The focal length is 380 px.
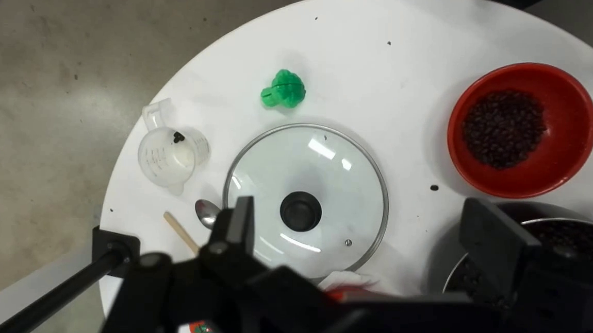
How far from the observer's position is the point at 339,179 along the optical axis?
56.1 cm

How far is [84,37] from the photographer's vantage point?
1.359m

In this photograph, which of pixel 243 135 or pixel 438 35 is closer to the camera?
pixel 438 35

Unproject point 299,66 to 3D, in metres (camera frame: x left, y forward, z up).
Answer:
(-0.005, 0.541, 0.144)

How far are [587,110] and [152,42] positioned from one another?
127.6cm

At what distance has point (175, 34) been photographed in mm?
1312

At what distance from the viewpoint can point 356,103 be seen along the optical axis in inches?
21.24

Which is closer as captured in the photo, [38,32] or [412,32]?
[412,32]

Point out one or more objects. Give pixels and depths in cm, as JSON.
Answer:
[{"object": "white sheet", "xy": [346, 277], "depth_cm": 57.4}, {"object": "single loose bean", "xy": [434, 188], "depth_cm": 54.3}]

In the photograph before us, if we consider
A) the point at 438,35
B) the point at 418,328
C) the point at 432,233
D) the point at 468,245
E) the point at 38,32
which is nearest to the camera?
the point at 418,328

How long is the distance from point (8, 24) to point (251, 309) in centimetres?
177.7

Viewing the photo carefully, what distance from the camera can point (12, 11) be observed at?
4.530 feet

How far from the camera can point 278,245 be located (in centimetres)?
59.2

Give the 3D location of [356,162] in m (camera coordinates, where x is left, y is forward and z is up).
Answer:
(-0.086, 0.553, 0.006)

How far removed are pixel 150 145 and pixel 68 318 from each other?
4.730 ft

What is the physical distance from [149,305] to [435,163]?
0.506m

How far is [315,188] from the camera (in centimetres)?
56.9

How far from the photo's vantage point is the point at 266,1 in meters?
1.253
